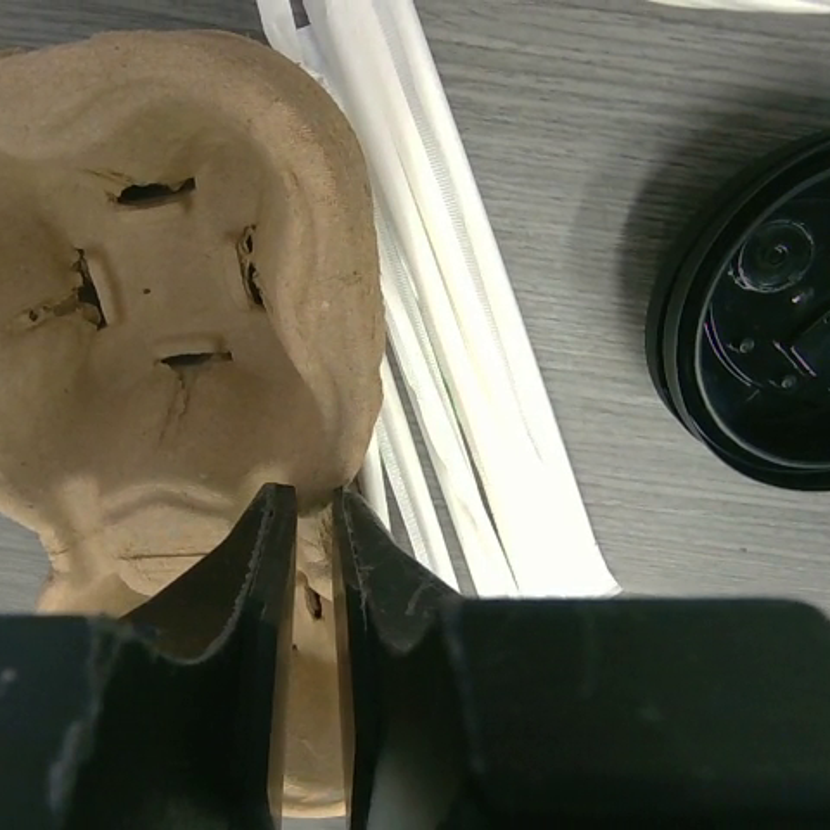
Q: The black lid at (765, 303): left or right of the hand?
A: right
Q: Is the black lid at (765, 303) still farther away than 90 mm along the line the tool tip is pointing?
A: No.
